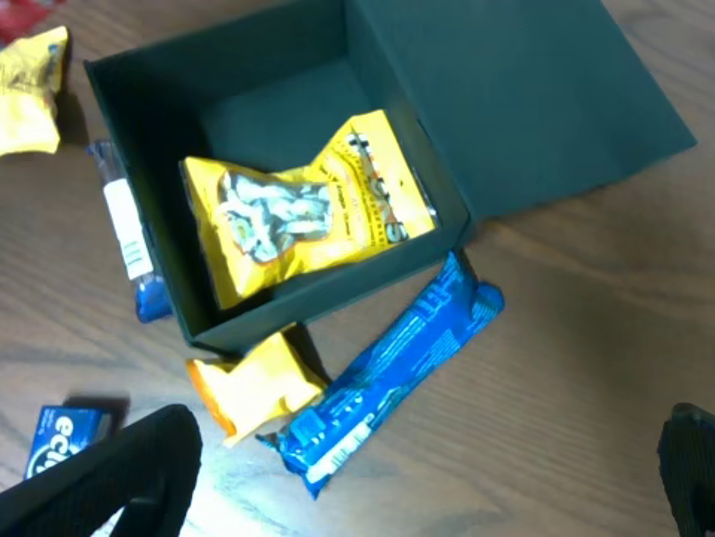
To line the long blue packet at (459, 305) up horizontally with the small yellow packet at (256, 390) in the image, which way should it slide, left or right?
left
Suppose the small yellow packet at (256, 390) stays put and the long blue packet at (459, 305) gets nudged away from it. Seen from the camera, does the long blue packet at (459, 305) slide left or right?
right
If pixel rows were numbered from the bottom of the photo upward, which of the small yellow packet at (256, 390) or the long blue packet at (459, 305) would sit on a lower-numbered row?
the small yellow packet
